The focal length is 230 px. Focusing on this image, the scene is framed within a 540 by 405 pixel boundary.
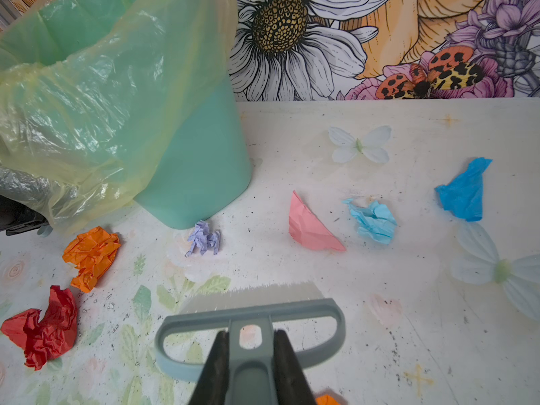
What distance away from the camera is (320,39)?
0.422 m

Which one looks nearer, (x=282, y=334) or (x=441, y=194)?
(x=282, y=334)

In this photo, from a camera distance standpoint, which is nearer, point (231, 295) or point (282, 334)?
point (282, 334)

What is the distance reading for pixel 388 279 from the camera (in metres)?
0.295

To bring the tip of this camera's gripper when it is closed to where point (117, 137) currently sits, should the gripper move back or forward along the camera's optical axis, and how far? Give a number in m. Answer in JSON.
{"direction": "forward", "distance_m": 0.069}

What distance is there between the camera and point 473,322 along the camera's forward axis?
26.1cm

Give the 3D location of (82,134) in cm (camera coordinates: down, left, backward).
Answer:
(-4.5, 13.4, -15.2)

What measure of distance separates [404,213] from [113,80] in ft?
1.185

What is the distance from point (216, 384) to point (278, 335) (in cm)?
2.8

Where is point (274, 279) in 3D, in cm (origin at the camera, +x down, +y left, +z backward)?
(10.2, -0.5, -31.4)

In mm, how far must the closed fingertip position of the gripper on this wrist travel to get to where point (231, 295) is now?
235

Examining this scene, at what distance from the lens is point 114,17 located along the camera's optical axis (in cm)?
29.9

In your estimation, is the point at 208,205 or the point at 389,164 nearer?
the point at 208,205

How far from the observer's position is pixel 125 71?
15.6cm

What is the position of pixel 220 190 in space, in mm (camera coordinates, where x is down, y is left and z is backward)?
(-17, 80, -352)

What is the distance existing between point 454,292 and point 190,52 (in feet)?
1.192

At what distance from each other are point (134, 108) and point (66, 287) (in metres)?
0.384

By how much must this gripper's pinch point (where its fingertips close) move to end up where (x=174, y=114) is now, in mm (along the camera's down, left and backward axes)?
(-129, 78, -112)

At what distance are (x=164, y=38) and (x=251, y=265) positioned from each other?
0.263 meters

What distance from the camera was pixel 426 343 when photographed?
0.256m

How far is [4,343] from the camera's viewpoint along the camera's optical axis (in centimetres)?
32.6

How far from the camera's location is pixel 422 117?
1.386ft

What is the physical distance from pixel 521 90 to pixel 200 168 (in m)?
0.537

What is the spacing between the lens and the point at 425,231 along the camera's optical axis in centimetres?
32.0

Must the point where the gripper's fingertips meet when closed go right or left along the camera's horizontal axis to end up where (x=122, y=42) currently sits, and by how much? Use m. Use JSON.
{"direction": "left", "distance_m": 0.093}

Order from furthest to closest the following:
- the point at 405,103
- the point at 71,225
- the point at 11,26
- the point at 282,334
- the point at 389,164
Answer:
the point at 405,103 > the point at 389,164 > the point at 11,26 > the point at 71,225 > the point at 282,334

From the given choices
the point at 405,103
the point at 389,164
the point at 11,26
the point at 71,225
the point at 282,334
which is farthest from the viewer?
the point at 405,103
